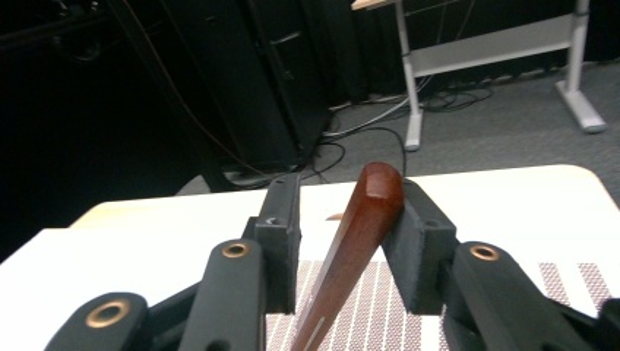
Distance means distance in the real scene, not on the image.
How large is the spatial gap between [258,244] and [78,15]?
1421 millimetres

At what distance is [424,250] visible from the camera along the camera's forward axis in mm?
73

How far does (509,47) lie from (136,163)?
6.038 feet

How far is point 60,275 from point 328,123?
1810mm

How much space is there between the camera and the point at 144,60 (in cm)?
130.3

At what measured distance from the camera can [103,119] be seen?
1.248 meters

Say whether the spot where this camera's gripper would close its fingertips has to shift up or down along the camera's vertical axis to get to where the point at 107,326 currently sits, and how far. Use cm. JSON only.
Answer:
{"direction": "down", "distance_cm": 1.8}

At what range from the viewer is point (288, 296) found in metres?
0.078

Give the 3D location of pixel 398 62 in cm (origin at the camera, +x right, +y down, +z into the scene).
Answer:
(57.1, -72.6, 203.6)

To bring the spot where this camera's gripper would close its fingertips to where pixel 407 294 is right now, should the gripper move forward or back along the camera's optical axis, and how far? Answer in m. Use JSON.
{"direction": "back", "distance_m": 0.031}

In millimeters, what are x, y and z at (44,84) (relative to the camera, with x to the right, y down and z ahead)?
(-901, -310, 1073)

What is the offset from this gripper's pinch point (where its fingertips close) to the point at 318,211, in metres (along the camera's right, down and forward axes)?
(0.002, 0.037, 0.276)

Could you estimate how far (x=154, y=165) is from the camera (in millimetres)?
1456

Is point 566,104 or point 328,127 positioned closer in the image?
point 566,104

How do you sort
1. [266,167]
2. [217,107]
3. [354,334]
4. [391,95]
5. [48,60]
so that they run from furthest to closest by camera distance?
[391,95] > [266,167] > [217,107] > [48,60] > [354,334]

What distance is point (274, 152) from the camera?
163.0 cm

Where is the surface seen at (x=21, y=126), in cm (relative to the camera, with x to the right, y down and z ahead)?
(-92.0, -15.6, 100.8)

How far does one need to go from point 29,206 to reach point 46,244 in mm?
687

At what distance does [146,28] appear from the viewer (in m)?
1.300

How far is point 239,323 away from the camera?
5.0 cm

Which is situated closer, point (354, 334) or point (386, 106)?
point (354, 334)

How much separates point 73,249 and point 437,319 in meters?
0.510

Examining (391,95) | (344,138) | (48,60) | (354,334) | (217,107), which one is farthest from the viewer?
(391,95)

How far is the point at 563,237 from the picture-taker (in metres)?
0.242

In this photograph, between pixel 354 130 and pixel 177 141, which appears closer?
pixel 177 141

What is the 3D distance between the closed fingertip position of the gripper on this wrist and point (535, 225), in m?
0.232

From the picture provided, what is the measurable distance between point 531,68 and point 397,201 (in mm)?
2270
